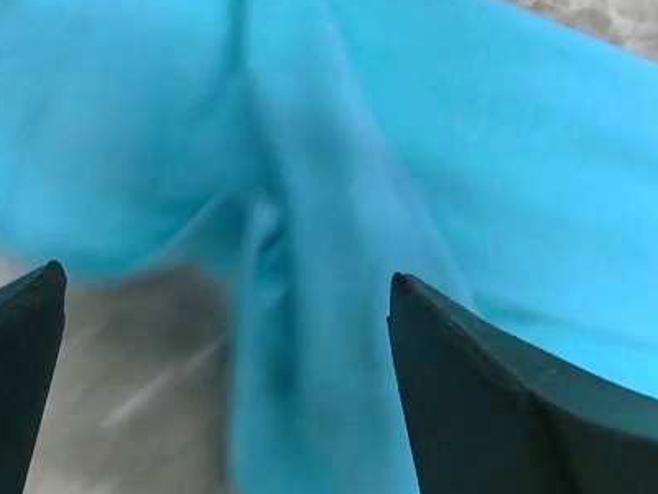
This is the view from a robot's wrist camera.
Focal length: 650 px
[INFO] farther of point (219, 346) and point (41, 83): Point (219, 346).
[INFO] estimated depth of point (290, 213): 193 millimeters.
[INFO] distance from camera to point (265, 163): 190 millimeters.
[INFO] point (219, 346) distance from point (41, 83): 96 millimeters.
